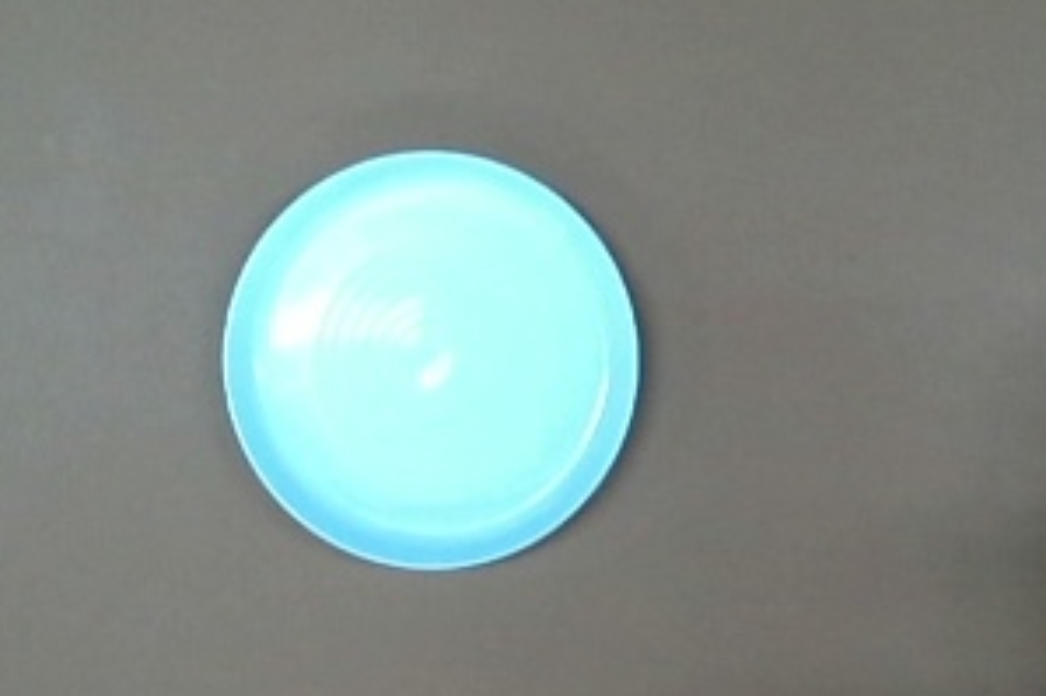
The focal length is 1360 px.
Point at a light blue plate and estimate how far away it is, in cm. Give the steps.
Location: (432, 334)
Endpoints: (432, 152), (432, 568)
Size in the image = 568 − 152 = 416 px
Physical size ≈ 18.6 cm
Distance from the camera = focal length × physical size / size in the image = 1360 × 18.6 / 416 = 60.8 cm
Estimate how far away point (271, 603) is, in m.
0.630
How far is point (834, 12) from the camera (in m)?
0.612
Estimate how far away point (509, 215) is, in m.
0.606
